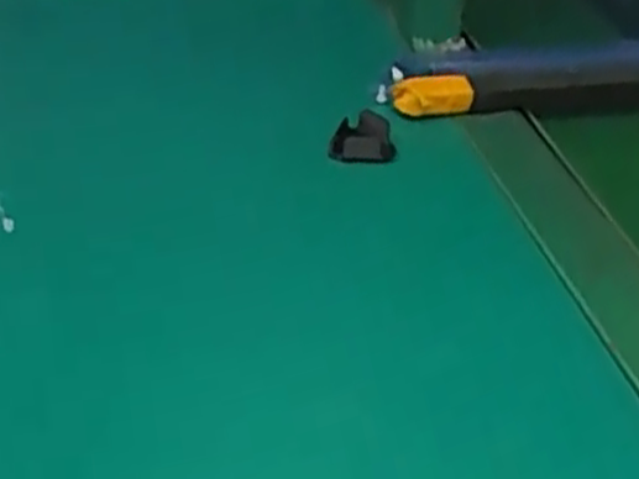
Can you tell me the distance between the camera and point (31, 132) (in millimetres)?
974

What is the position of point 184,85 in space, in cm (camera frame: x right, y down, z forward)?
(-13.3, -15.2, 92.8)

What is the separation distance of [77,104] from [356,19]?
0.286 metres

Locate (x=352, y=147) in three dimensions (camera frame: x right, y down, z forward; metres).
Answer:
(0.021, -0.056, 0.571)

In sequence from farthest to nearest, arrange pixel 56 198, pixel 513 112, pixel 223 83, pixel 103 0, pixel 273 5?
pixel 56 198 → pixel 223 83 → pixel 273 5 → pixel 103 0 → pixel 513 112

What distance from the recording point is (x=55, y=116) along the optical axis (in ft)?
3.106

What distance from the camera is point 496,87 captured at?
611 millimetres

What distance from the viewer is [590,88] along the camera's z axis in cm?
63.3

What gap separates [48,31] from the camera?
2.631 ft

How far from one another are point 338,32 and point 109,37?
8.72 inches

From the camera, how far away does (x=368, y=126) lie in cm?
58.2

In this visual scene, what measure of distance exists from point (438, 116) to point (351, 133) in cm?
6.8

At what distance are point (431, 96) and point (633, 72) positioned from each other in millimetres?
147

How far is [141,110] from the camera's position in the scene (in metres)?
0.946

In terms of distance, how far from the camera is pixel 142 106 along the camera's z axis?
943mm

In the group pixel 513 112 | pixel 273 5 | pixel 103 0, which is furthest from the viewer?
pixel 273 5

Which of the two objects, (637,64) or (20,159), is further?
(20,159)

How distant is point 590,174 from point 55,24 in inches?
17.95

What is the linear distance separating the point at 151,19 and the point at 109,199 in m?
0.297

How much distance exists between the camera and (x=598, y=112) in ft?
2.122

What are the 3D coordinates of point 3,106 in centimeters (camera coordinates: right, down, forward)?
(-31.5, -13.2, 94.2)

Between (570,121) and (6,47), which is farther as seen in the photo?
(6,47)

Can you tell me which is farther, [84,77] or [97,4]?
[84,77]
